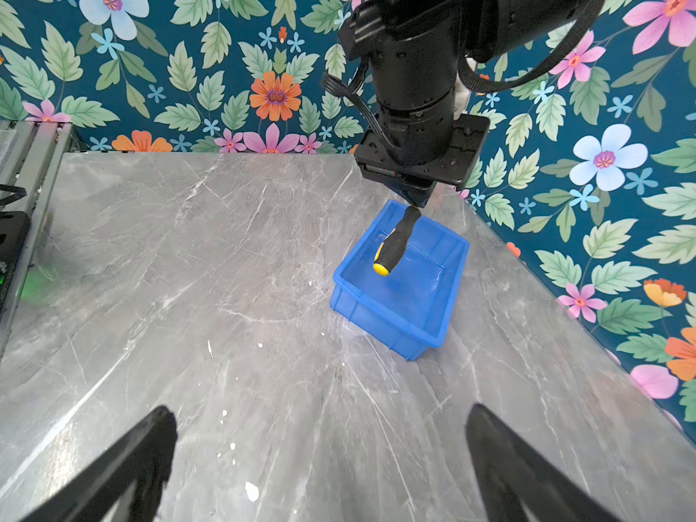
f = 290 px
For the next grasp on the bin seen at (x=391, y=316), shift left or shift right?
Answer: right
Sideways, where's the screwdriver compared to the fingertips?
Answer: 88 mm to the right
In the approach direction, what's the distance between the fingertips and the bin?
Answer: 185 mm
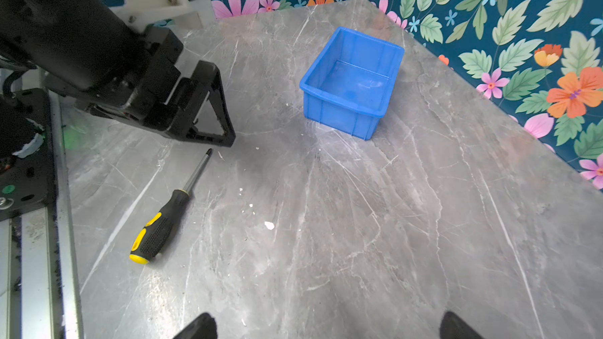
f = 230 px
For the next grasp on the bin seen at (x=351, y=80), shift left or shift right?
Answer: right
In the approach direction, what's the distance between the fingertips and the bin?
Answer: 437 mm
